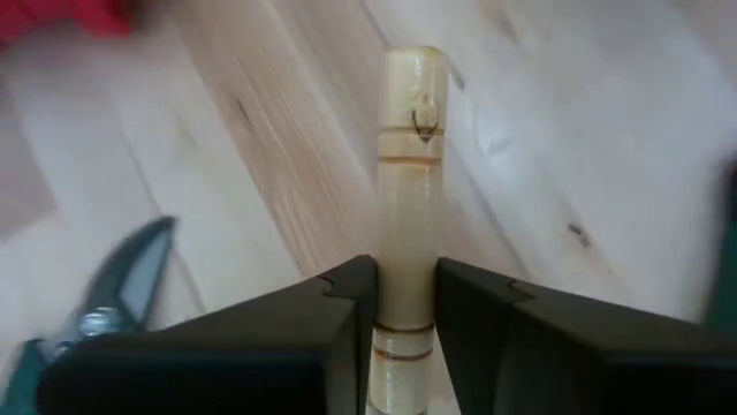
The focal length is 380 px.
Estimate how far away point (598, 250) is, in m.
0.14
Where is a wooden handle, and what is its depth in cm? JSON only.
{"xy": [416, 87], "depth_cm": 8.7}
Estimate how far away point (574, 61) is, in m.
0.14
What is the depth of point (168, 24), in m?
0.17
